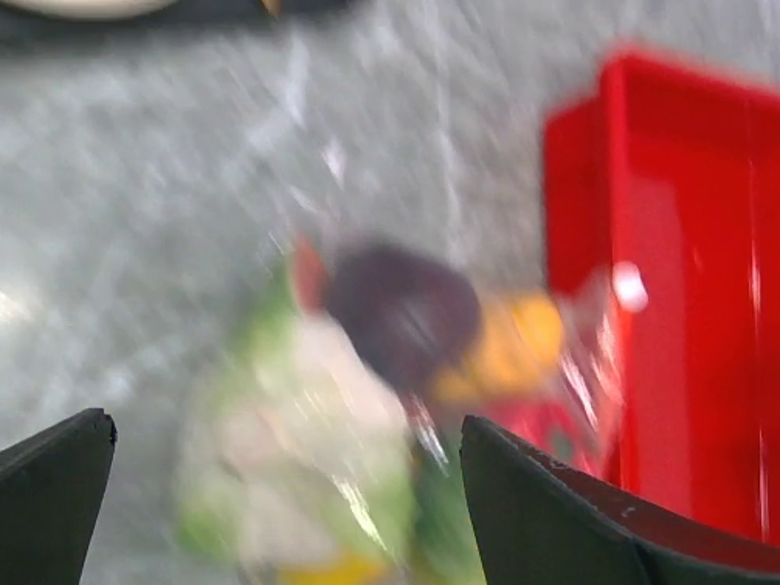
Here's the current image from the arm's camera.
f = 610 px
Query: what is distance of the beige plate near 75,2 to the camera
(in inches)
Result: The beige plate near 75,2 lies at roughly 12.2 inches from the camera.
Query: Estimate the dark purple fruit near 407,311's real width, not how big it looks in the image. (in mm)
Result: The breadth of the dark purple fruit near 407,311 is about 76 millimeters.
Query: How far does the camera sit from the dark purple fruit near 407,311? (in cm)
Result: The z-distance from the camera to the dark purple fruit near 407,311 is 29.5 centimeters.
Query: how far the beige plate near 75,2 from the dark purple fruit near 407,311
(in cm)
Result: The dark purple fruit near 407,311 lies at a distance from the beige plate near 75,2 of about 23.2 centimeters.
